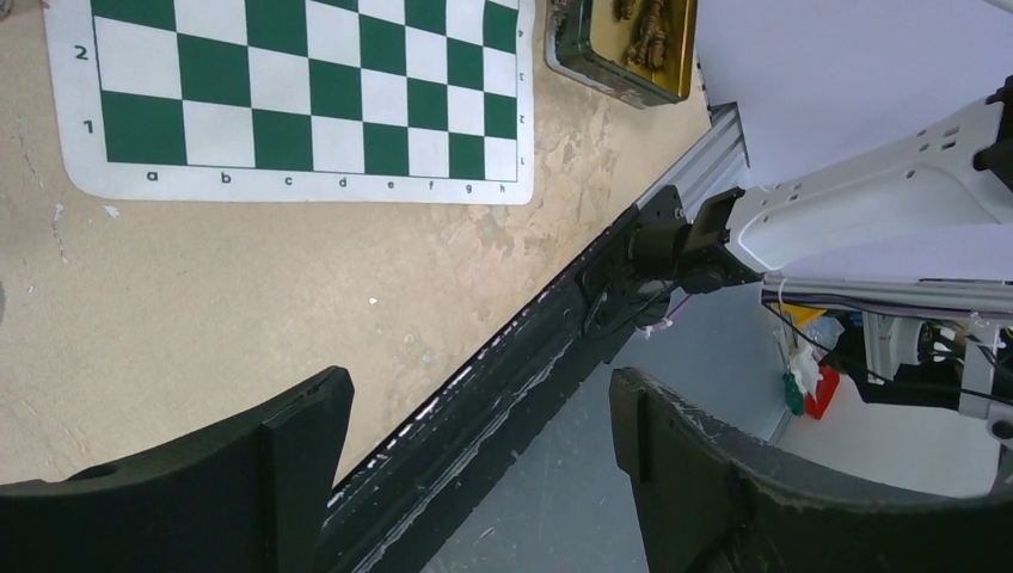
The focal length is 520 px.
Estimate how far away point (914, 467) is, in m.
2.261
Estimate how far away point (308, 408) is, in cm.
11.4
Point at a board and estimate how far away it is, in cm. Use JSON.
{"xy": [237, 100], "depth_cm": 31.2}
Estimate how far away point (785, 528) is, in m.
0.060
